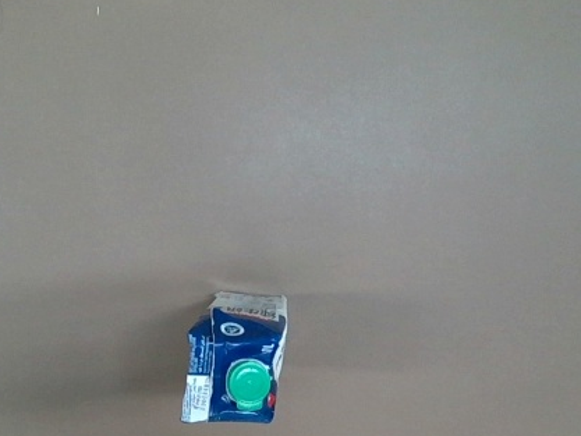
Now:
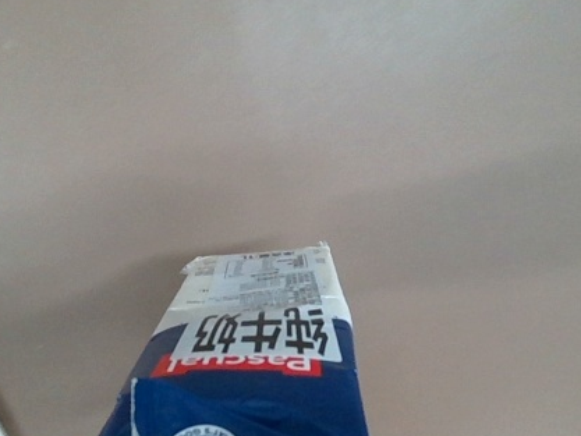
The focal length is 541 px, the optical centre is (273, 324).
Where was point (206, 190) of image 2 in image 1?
[48, 251]
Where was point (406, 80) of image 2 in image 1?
[193, 205]
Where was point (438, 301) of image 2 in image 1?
hidden
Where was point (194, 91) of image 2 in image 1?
[50, 184]
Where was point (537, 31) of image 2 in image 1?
[281, 192]
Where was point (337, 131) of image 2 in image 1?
[143, 230]
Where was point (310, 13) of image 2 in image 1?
[133, 152]
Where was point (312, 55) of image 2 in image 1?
[132, 178]
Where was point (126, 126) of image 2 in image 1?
out of view
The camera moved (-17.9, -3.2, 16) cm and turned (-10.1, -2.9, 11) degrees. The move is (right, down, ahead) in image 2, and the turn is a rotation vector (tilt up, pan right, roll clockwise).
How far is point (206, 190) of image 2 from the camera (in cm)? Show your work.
In image 1: (48, 251)
Lens distortion: small
Without the rotation = (48, 251) rotated by (10.1, 2.9, -11) degrees = (54, 197)
Shift in x = 54 − 206 = -152 px
Pixels from centre = 54 − 273 = -219 px
Depth = (focal length × move right − pixels from centre × move ahead) ÷ shift = (541 × (-17.9) − (-219) × 16) ÷ (-152) = (-9683.9 − (-3504)) ÷ (-152) = -6179.9 ÷ (-152) = 40.7 cm
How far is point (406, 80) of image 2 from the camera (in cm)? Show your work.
In image 1: (193, 205)
Lens distortion: small
Without the rotation = (193, 205) rotated by (10.1, 2.9, -11) degrees = (186, 118)
Shift in x = 186 − 406 = -220 px
Pixels from centre = 186 − 273 = -87 px
Depth = (focal length × move right − pixels from centre × move ahead) ÷ shift = (541 × (-17.9) − (-87) × 16) ÷ (-220) = (-9683.9 − (-1392)) ÷ (-220) = -8291.9 ÷ (-220) = 37.7 cm
